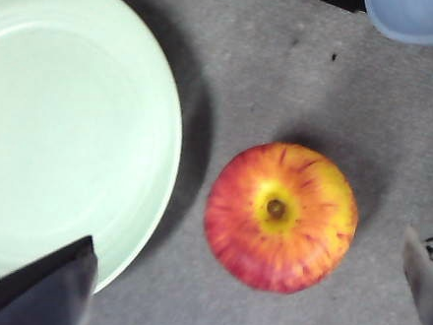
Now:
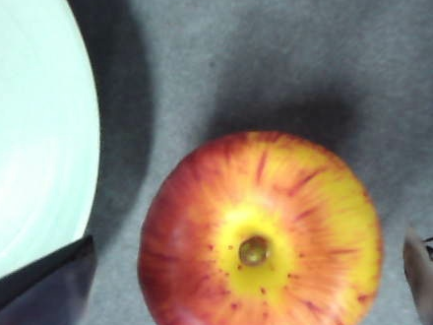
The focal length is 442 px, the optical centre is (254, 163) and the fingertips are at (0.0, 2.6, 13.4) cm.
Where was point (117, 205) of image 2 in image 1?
[182, 202]
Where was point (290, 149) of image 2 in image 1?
[300, 148]
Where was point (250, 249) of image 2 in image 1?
[274, 203]
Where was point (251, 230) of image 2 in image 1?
[274, 195]
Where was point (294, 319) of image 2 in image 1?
[298, 246]
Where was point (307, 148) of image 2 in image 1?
[310, 149]
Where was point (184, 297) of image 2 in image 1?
[233, 232]
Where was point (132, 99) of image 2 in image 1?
[198, 131]
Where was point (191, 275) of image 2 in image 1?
[238, 219]
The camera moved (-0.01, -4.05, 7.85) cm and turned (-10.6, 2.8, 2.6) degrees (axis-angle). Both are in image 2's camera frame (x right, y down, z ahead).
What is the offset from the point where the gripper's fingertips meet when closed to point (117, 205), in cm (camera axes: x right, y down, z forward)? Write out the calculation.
Match in image 1: (182, 202)
Lens distortion: small
Without the rotation = (182, 202) rotated by (10.6, -2.8, -2.6) degrees = (160, 124)
Parallax in y = 124 - 205 = -81 px
Pixels from centre = 124 - 163 = -39 px
Depth = (focal length · move down - pixels from centre · move ahead) / parallax = (442 · (-4.05) - (-39) · 7.85) / (-81) = (-1790.1 - (-306.15)) / (-81) = -1483.95 / (-81) = 18.3 cm
Right of the camera = (x - centre x) · depth / focal length = (117 - 254) · 18.3 / 442 = -5.7 cm
Down from the camera = (y - centre y) · depth / focal length = (205 - 163) · 18.3 / 442 = 1.7 cm
Offset = (right, down, depth) - fingertips = (-5.7, 1.7, 18.3) - (0.0, 2.6, 13.4) = (-5.7, -0.9, 4.9) cm
Between the fingers? no
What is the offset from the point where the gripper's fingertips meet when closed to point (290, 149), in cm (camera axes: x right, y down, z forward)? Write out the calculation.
Match in image 1: (300, 148)
Lens distortion: small
Without the rotation = (300, 148) rotated by (10.6, -2.8, -2.6) degrees = (276, 63)
Parallax in y = 63 - 149 = -86 px
Pixels from centre = 63 - 163 = -100 px
Depth = (focal length · move down - pixels from centre · move ahead) / parallax = (442 · (-4.05) - (-100) · 7.85) / (-86) = (-1790.1 - (-785)) / (-86) = -1005.1 / (-86) = 11.7 cm
Right of the camera = (x - centre x) · depth / focal length = (290 - 254) · 11.7 / 442 = 1.0 cm
Down from the camera = (y - centre y) · depth / focal length = (149 - 163) · 11.7 / 442 = -0.4 cm
Offset = (right, down, depth) - fingertips = (1.0, -0.4, 11.7) - (0.0, 2.6, 13.4) = (1.0, -3.0, -1.7) cm
Between the fingers? no
